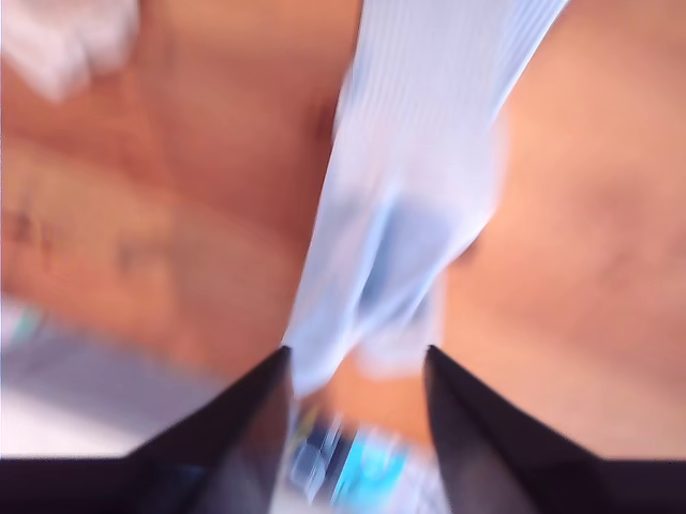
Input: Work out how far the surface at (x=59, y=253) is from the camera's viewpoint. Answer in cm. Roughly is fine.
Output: 28 cm
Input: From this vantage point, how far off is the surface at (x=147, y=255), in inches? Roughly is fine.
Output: 11 in
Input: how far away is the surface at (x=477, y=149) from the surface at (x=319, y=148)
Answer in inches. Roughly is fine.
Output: 3 in
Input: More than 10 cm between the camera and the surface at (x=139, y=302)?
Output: yes
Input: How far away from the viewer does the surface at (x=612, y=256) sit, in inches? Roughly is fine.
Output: 11 in
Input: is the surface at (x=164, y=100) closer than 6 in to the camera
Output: no
